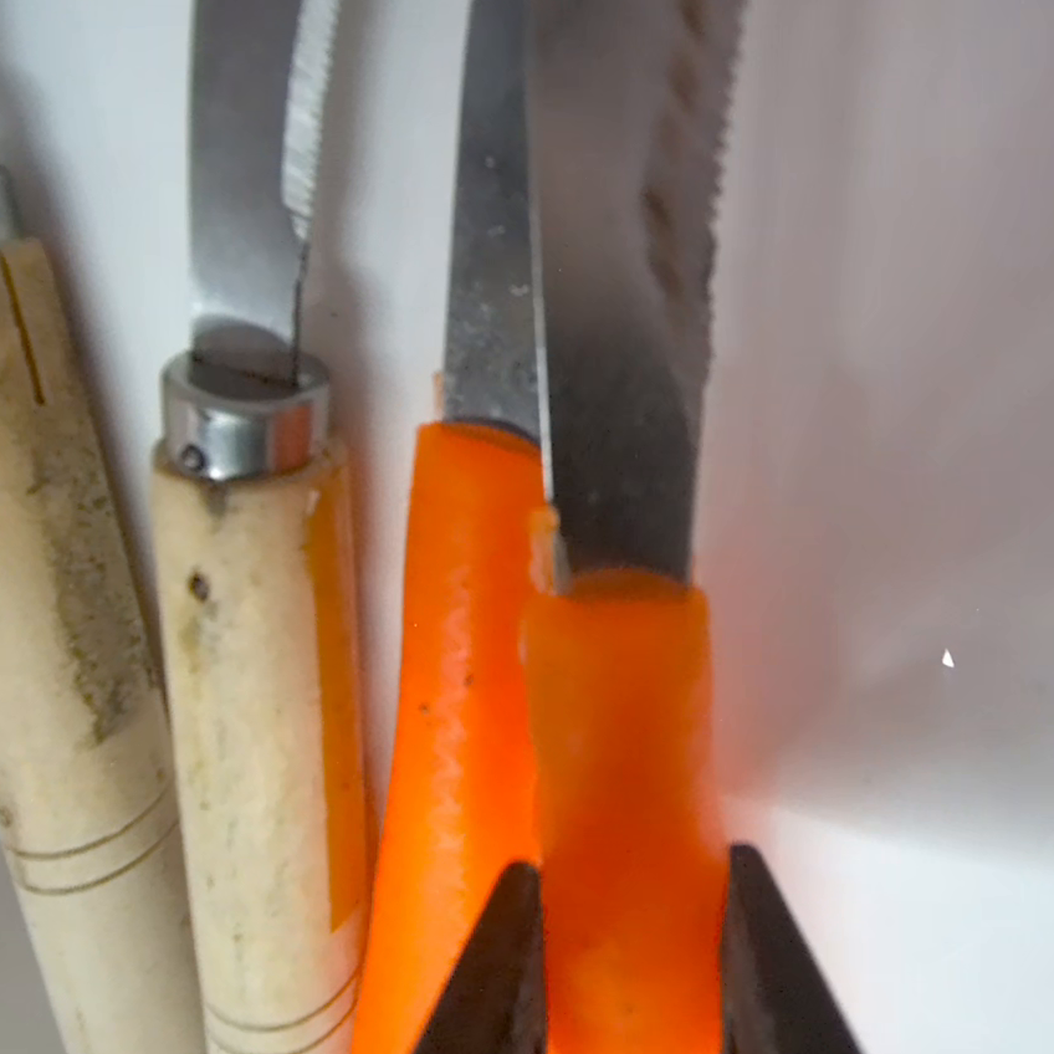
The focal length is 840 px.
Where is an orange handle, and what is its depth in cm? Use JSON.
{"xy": [617, 645], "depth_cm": 7.5}
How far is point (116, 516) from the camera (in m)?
0.12
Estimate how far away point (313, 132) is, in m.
0.09
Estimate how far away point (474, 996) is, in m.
0.07
